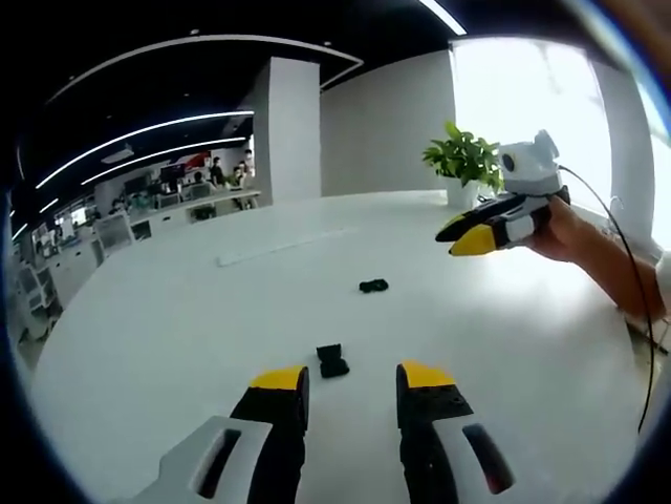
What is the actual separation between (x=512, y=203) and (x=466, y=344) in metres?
0.190

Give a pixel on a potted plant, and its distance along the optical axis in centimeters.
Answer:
(464, 158), 67.5 centimeters

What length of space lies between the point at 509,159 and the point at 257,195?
282.6 cm

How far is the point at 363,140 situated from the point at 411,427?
2.991 metres

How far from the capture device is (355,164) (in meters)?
2.784

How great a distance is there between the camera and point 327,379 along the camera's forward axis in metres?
0.145

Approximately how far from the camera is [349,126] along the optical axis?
8.635ft

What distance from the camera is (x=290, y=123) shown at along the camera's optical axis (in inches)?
80.72

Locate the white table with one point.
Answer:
(157, 336)

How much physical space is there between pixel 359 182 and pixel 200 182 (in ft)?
9.307

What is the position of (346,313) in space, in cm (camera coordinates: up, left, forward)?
(-5.2, -0.3, 21.8)

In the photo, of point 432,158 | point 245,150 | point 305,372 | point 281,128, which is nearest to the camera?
point 305,372

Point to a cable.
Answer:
[646, 305]

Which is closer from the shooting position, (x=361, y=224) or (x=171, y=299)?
(x=171, y=299)

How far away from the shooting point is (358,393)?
13.3 cm

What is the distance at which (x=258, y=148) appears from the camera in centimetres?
225.9

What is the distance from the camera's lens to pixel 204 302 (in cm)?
23.3

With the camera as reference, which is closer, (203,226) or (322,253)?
(322,253)

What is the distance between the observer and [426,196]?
1015 millimetres

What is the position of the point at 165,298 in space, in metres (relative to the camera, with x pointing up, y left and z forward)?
(-0.053, 0.254, 0.236)
